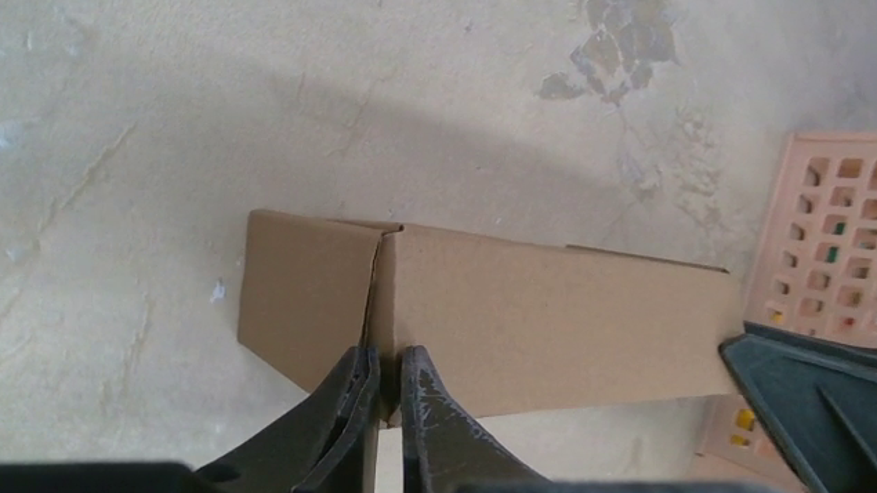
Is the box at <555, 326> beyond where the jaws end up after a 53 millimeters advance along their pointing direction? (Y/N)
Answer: N.
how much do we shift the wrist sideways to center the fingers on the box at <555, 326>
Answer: Right 4.9 centimeters.
